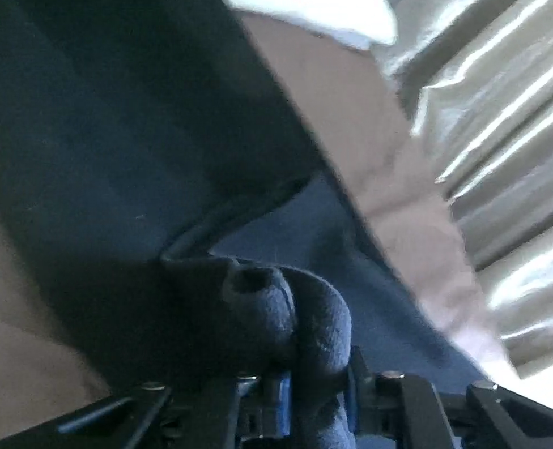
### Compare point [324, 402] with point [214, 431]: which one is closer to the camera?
point [214, 431]

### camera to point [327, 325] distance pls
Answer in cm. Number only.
12.9

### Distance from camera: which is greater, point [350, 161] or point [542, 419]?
point [350, 161]

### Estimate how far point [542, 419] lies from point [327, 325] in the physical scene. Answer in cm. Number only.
7.1

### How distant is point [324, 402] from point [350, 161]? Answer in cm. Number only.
33.5

